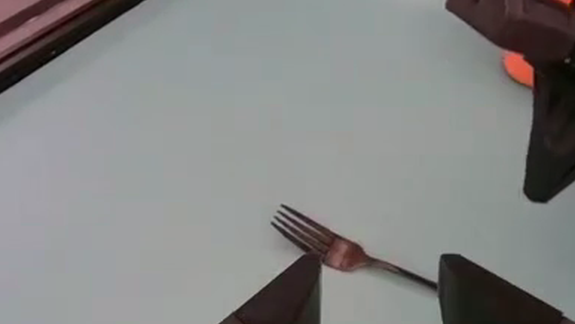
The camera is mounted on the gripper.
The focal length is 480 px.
how far away is the spot at (236, 85) from the spot at (36, 174)
Use centimetres. Format: JSON

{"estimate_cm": 17.7}

i need the depth for the spot at (138, 73)
Use centimetres. Format: JSON

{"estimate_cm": 44.8}

What's the distance to the spot at (236, 85) from the camera position in centimetres? Format: JSON

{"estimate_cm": 44.7}

